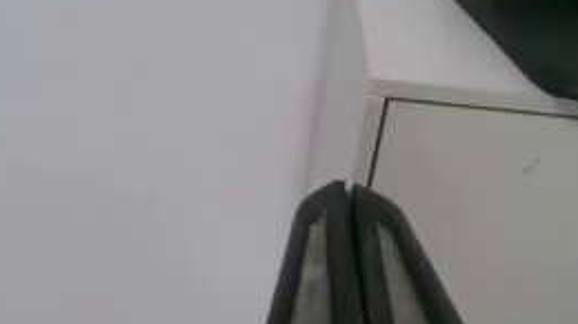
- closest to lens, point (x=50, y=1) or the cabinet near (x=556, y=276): The cabinet near (x=556, y=276).
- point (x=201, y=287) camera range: 65.3 cm.
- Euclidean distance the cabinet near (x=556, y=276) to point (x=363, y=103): 13.9 cm.
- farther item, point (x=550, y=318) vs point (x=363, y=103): Point (x=550, y=318).
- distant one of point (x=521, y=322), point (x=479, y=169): Point (x=521, y=322).
